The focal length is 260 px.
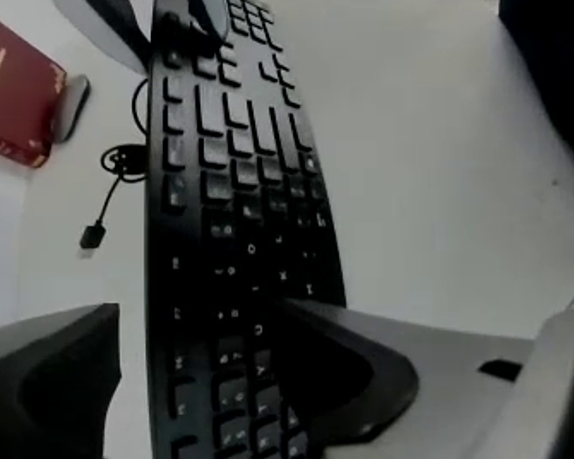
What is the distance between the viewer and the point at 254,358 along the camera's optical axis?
0.360 feet

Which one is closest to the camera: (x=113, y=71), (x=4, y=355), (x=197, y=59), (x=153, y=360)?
(x=4, y=355)

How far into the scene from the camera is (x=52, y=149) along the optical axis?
0.789 ft

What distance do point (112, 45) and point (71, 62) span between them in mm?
323

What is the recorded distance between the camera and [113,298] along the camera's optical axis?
20.4 centimetres

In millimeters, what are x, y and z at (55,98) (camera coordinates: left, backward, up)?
(328, -242, 187)

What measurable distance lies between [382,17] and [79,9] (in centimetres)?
24.6

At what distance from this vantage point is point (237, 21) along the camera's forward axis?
0.158 m

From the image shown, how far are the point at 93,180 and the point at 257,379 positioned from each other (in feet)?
0.824

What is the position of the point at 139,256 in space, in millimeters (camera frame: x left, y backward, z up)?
(125, -204, -28)

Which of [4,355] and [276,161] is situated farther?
[276,161]

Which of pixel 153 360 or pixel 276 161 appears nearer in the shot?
pixel 153 360

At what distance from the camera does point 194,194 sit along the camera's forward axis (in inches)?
4.33

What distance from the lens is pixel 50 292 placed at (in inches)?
8.55

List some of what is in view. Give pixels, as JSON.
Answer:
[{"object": "keyboard", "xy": [201, 329]}]

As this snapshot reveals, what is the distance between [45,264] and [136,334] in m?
0.160

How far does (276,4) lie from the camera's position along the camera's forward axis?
213 millimetres

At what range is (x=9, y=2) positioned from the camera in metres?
0.149
